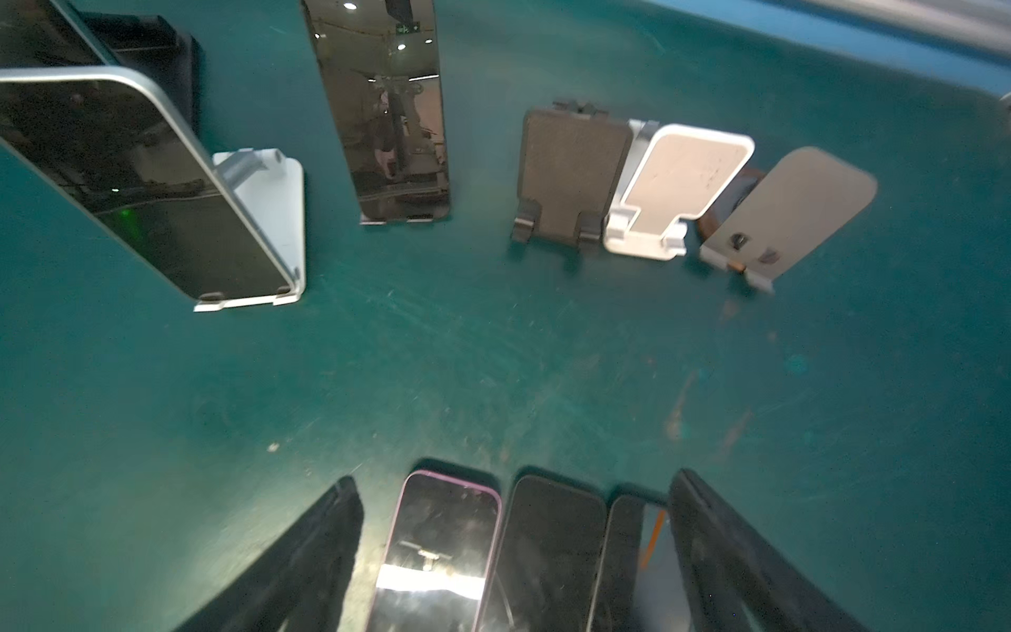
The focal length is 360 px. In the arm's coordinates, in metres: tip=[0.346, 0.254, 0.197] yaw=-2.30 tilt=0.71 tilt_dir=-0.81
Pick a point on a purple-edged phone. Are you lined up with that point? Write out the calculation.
Purple-edged phone: pixel (433, 571)
Spot straight below the gripper: (488, 422)
Error right in the picture ≈ -0.038 m
Error up in the picture ≈ -0.091 m
Picture right, in the arm's axes = (cos(yaw), sin(yaw)) = (cos(-2.30), sin(-2.30)) = (-0.666, -0.746)
Picture up, in the arm's axes = (-sin(yaw), cos(yaw)) = (0.746, -0.666)
Move = error right × picture right + error up × picture up = -0.038 × (-0.666, -0.746) + (-0.091) × (0.746, -0.666) = (-0.043, 0.089) m
Target = tip + move = (0.346, 0.254) + (-0.043, 0.089) = (0.303, 0.343) m
Distance to move = √((-0.043)² + 0.089²) = 0.099 m
Lined up (within 0.02 m)? 0.099 ≥ 0.02, so no
